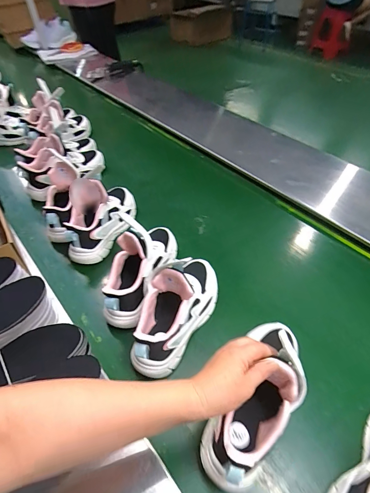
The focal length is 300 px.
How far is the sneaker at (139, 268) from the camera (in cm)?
55.9
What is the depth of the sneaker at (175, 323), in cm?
51.8
